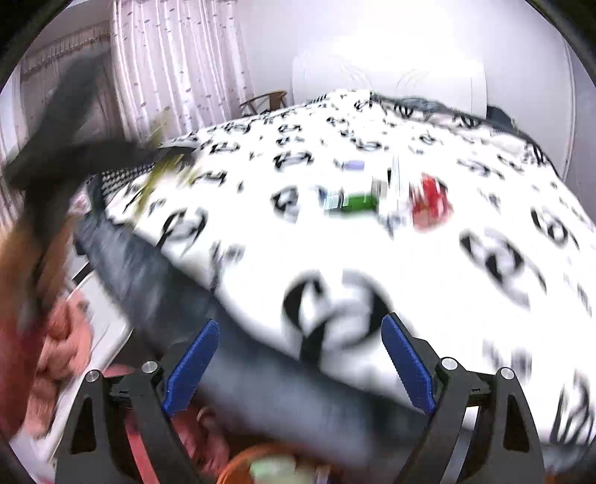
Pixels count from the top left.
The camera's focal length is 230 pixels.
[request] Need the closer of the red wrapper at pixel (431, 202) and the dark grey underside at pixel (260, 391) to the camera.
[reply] dark grey underside
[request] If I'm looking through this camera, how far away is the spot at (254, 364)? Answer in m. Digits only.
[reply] 0.158
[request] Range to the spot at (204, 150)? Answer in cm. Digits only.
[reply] 57.8
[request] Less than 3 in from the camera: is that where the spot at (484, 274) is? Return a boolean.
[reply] False
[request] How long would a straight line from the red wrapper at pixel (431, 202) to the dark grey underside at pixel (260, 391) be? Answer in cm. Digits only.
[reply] 25.4
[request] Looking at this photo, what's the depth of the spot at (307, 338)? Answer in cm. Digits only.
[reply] 16.1
